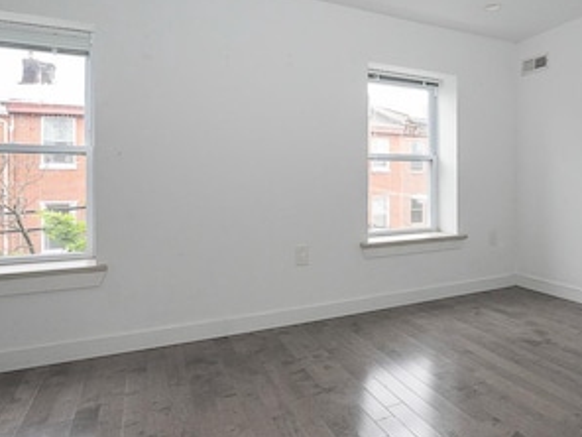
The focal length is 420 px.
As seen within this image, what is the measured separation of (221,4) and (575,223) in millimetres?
3292

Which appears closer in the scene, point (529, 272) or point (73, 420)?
point (73, 420)

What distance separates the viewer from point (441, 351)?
8.34 feet

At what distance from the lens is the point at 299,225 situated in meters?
3.31

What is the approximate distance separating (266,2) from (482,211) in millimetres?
2578

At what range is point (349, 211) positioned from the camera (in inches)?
133

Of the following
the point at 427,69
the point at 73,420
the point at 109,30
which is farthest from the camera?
the point at 427,69

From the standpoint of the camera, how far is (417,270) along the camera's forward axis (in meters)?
3.58

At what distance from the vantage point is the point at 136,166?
9.95 feet

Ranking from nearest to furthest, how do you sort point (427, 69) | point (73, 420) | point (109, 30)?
point (73, 420) → point (109, 30) → point (427, 69)

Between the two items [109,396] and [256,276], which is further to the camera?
[256,276]

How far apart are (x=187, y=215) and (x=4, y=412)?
128cm

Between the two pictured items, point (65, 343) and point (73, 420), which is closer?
point (73, 420)

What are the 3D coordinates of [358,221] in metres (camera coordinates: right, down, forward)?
(0.60, 0.02, 3.41)

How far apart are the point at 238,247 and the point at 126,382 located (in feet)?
3.32

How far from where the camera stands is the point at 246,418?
2.11m

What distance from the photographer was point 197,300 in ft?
10.4

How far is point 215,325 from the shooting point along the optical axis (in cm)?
319

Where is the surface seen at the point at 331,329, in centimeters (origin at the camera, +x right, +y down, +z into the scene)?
(35, 79, 314)

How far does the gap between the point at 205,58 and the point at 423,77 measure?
1881 mm

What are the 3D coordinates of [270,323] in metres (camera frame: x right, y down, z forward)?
(-0.07, 0.75, 3.28)

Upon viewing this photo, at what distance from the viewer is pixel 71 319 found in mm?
3007

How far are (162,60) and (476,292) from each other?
3.19 m
